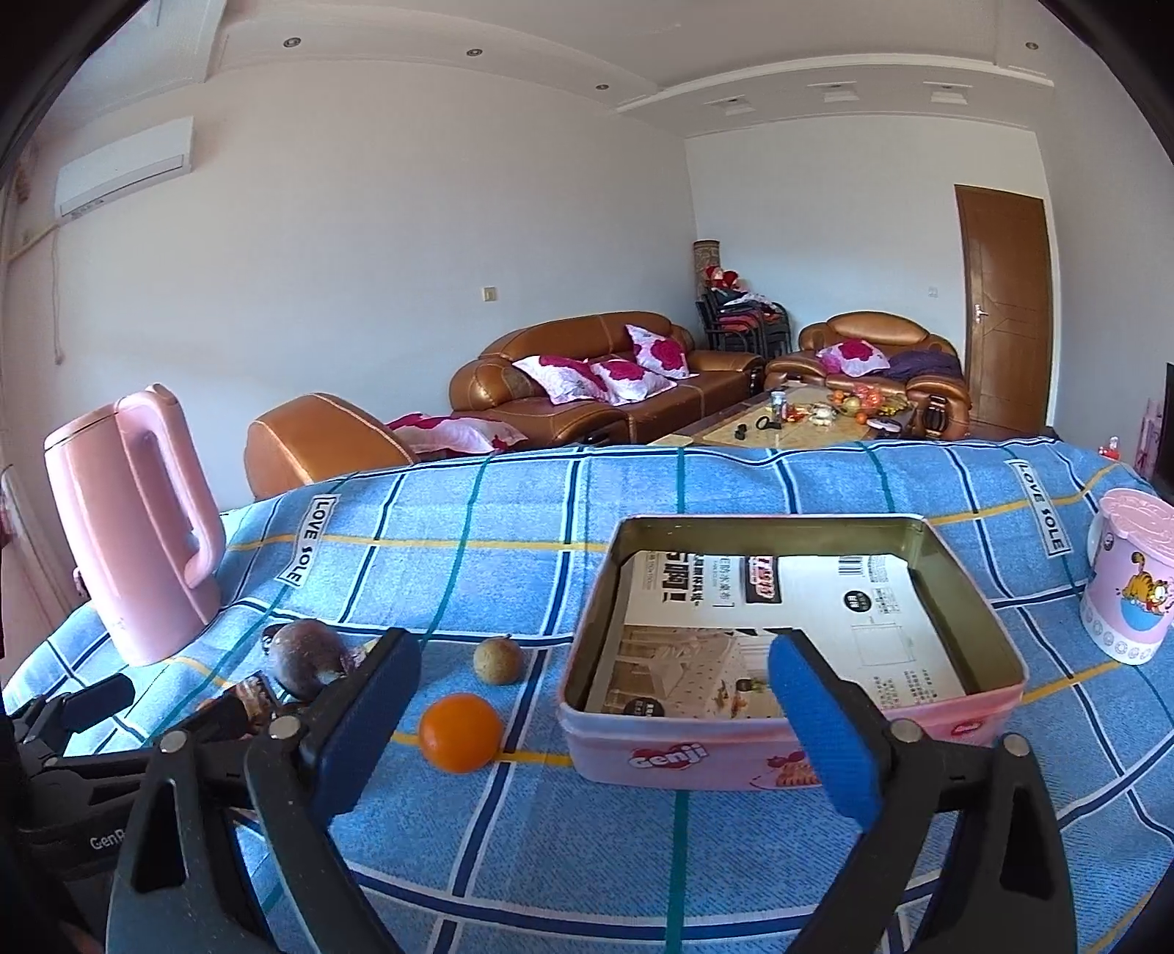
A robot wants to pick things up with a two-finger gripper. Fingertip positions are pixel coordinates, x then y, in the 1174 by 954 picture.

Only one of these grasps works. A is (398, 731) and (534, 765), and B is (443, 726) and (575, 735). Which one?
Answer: A

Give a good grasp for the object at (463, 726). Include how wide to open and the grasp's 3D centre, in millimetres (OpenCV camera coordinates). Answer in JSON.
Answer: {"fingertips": [[406, 769], [522, 714]], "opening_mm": 62, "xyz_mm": [-58, 108, 179]}

